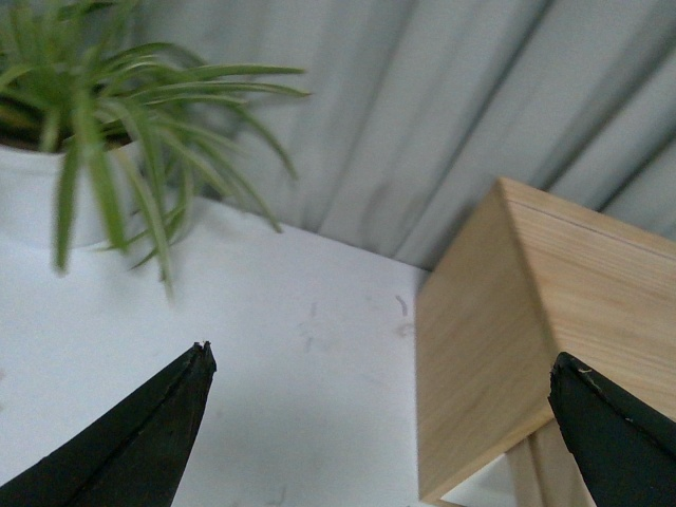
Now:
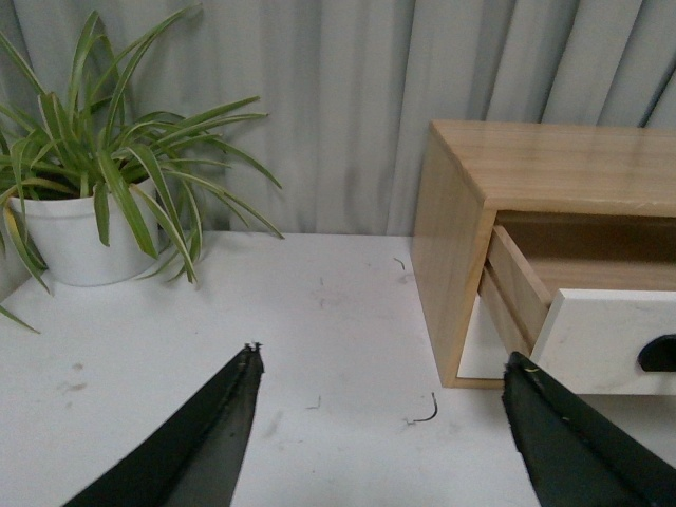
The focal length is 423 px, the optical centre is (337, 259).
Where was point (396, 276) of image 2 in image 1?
[395, 323]
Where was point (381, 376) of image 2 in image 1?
[357, 470]
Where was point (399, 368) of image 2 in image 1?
[378, 462]
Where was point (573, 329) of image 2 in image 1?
out of view
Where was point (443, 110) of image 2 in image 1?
[514, 158]
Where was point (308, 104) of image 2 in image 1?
[360, 96]
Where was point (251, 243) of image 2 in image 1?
[243, 228]
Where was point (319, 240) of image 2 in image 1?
[320, 245]
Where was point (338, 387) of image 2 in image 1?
[307, 476]
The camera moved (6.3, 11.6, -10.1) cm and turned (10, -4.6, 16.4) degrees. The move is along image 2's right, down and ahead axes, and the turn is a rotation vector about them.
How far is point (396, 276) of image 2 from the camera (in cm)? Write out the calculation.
Same point in image 1: (395, 323)
Lens distortion: small
Corrected for the turn = (395, 323) rotated by (-10, 4.6, -16.4) degrees = (460, 377)
Parallax in y = 377 - 276 = 101 px
Pixels from centre = 377 - 259 = 118 px
Depth = (focal length * move down - pixels from centre * move ahead) / parallax = (423 * 11.6 - 118 * (-10.1)) / 101 = (4906.8 - (-1191.8)) / 101 = 6098.6 / 101 = 60.4 cm
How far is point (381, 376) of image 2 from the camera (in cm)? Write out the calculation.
Same point in image 1: (357, 470)
Lens distortion: small
Corrected for the turn = (357, 470) rotated by (-10, 4.6, -16.4) degrees = (473, 553)
Parallax in y = 553 - 376 = 177 px
Pixels from centre = 553 - 259 = 294 px
Depth = (focal length * move down - pixels from centre * move ahead) / parallax = (423 * 11.6 - 294 * (-10.1)) / 177 = (4906.8 - (-2969.4)) / 177 = 7876.2 / 177 = 44.5 cm
